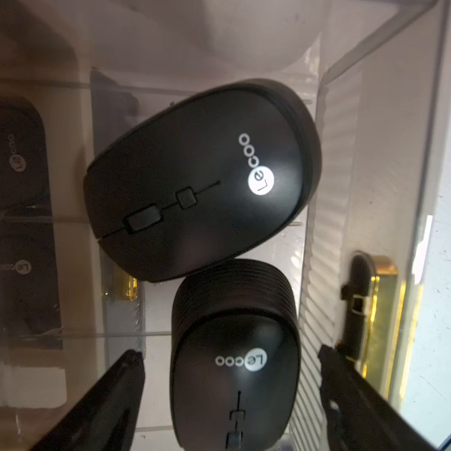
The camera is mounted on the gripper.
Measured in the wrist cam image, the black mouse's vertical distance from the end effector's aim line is 1.1 cm down.
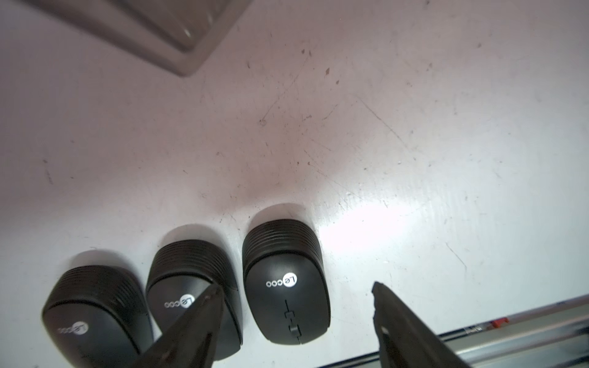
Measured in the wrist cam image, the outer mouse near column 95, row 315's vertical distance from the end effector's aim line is 5.6 cm down.
